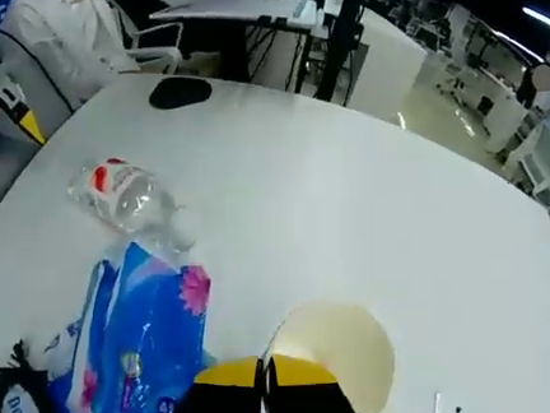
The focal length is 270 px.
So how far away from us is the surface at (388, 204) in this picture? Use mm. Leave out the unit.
331

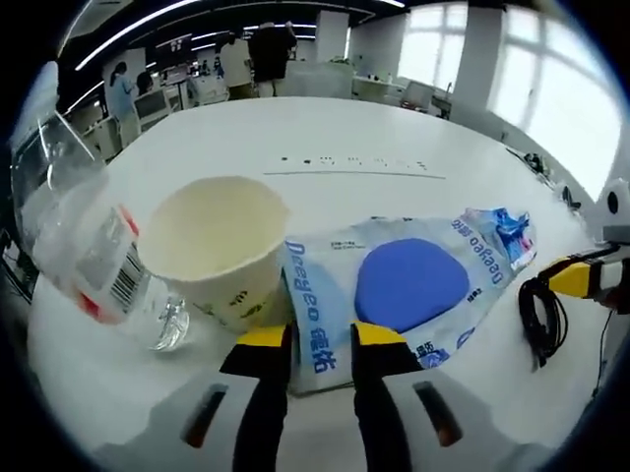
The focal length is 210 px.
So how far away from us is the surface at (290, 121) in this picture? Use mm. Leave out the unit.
419

